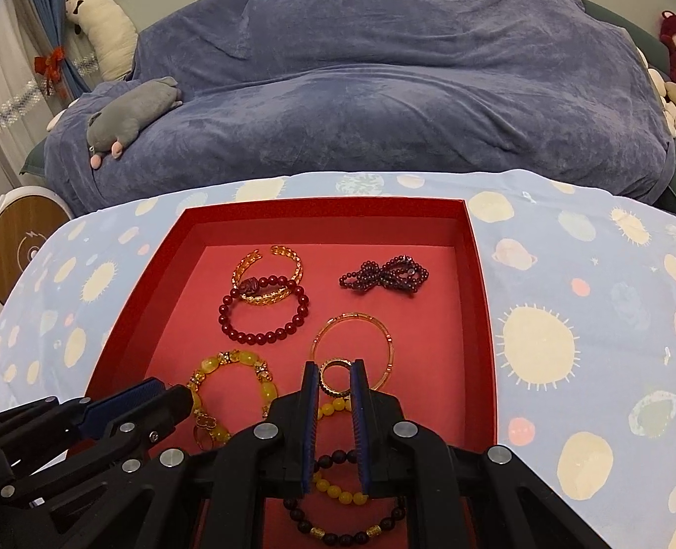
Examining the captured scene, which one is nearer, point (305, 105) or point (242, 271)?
point (242, 271)

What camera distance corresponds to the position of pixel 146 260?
0.30 m

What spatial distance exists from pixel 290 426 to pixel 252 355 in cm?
12.4

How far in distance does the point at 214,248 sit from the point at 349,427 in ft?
0.69

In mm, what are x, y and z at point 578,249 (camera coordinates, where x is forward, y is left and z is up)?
(222, -226, 29)

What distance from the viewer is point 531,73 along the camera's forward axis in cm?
69.3

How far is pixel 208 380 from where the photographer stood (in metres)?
0.19

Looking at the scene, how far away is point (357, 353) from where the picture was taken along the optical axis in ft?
0.64

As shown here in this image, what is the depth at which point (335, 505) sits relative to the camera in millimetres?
131

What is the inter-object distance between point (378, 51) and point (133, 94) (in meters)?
0.90

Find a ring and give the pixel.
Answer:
[335,375]

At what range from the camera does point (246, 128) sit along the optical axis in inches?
27.95

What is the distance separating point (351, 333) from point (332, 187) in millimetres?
182

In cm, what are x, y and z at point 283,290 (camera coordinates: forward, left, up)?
(22.8, 4.1, -1.2)

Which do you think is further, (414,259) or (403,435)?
(414,259)

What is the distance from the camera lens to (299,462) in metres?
0.07

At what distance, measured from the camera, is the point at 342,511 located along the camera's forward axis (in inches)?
5.07

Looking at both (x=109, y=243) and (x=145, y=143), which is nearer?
(x=109, y=243)
